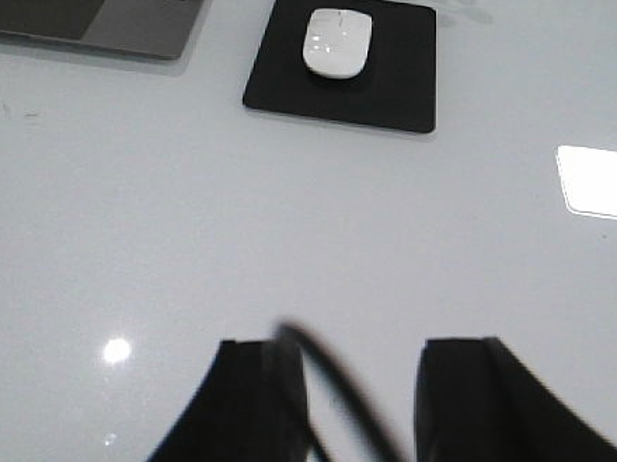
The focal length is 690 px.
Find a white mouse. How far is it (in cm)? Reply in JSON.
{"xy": [338, 32], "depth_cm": 62.5}
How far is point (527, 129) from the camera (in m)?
0.59
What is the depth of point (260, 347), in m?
0.10
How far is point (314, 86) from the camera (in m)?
0.60
